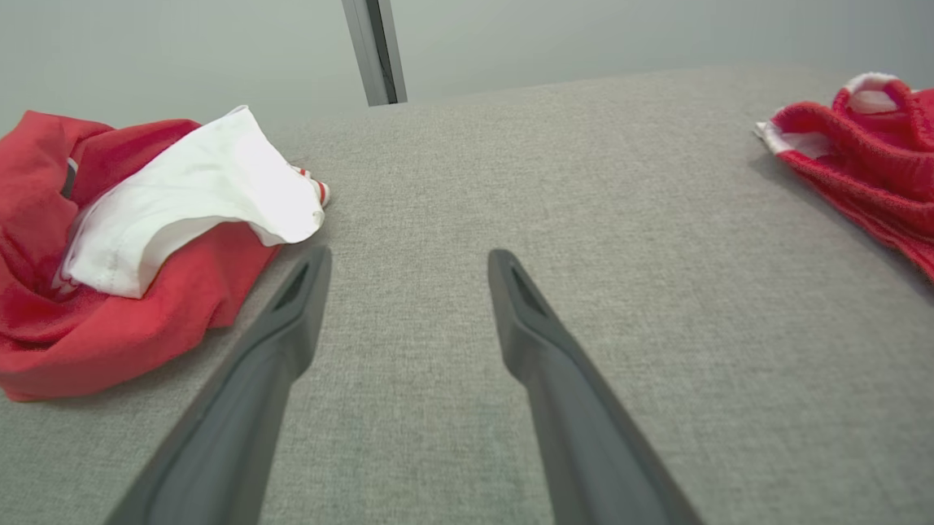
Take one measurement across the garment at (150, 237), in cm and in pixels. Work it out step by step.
Actual span ~ 11.8 cm
Opposite edges: (69, 281), (289, 163)
Apparent span = sqrt((289 - 69)**2 + (281 - 163)**2) = 250 px
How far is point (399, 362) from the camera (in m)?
0.160
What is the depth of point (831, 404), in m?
0.124
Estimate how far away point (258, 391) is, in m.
0.067
